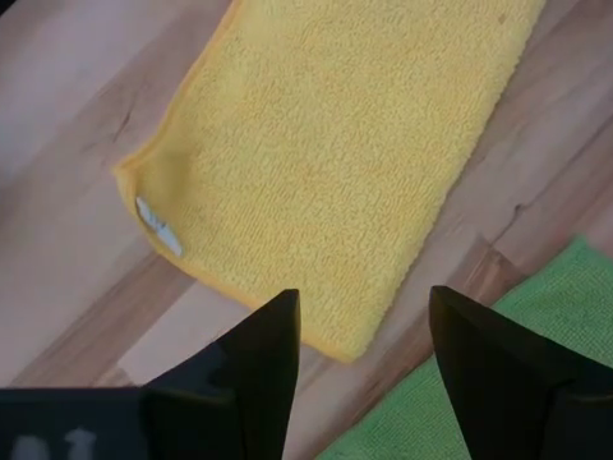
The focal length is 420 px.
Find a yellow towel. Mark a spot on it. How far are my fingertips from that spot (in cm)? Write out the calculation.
Where the fingertips would meet: at (362, 307), depth: about 11.0 cm
Yellow towel: at (333, 141), depth: about 22.5 cm
Forward = object depth - fingertip depth = 22.5 - 11.0 = 11.5 cm
Right of the fingertips: about -0.5 cm
Down from the fingertips: about -7.0 cm
Total distance = sqrt(forward^2 + right^2 + down^2) = sqrt(11.5^2 + (-0.5)^2 + (-7.0)^2) = 13.5 cm
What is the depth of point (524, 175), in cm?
21.2
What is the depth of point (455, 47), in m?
0.226
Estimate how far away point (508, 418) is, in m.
0.068
